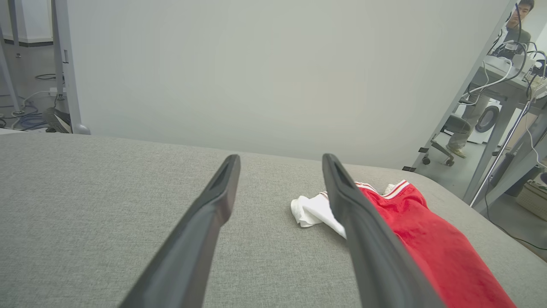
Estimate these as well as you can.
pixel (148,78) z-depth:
0.58 m.
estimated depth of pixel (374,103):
0.70 m.
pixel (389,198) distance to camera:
0.40 m.
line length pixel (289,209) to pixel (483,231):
0.46 m.
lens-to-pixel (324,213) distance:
0.30 m.
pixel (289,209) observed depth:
0.33 m.
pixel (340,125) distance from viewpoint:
0.72 m.
